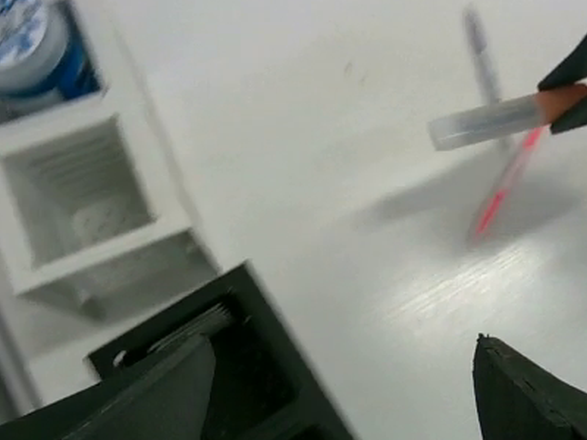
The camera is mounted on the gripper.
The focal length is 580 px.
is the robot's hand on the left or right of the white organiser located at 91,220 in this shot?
Right

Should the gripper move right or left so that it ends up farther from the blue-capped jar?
Right

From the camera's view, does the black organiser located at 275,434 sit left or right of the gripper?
Left

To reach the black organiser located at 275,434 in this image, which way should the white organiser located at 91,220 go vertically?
Down

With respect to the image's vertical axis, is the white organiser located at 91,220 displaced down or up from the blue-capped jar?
Down

